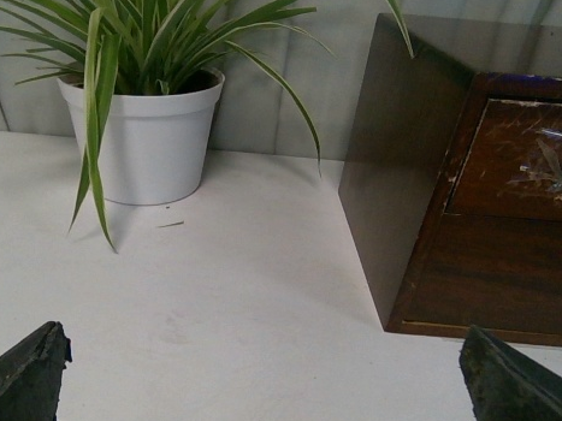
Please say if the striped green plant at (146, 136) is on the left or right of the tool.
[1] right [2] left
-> [2] left
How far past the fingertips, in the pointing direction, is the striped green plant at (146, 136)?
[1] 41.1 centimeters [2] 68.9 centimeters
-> [1] 41.1 centimeters
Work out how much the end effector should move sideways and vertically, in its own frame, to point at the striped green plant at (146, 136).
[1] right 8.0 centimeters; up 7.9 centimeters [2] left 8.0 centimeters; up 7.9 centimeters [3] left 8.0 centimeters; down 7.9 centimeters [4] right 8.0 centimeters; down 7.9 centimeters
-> [3] left 8.0 centimeters; down 7.9 centimeters
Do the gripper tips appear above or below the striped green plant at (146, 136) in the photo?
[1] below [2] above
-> [1] below
